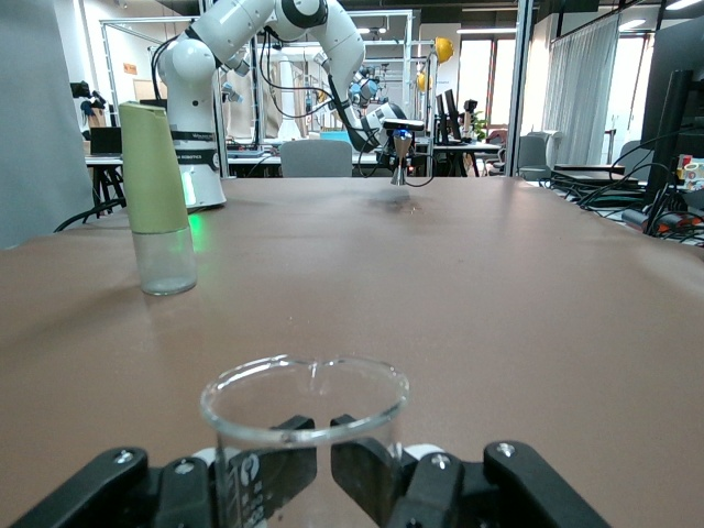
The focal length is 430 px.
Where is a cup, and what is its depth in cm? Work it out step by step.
Pixel: (309, 451)
Edge pixels: (218, 441), (397, 441)
Size in pixels = 397 - 218 = 179 px
Physical size ≈ 4.5 cm
Depth = focal length × physical size / size in pixels = 430 × 4.5 / 179 = 10.8 cm
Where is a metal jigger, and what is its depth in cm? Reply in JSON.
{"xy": [402, 136], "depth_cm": 103.0}
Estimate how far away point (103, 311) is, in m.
0.507
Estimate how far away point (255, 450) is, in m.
0.100
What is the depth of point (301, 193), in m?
1.359
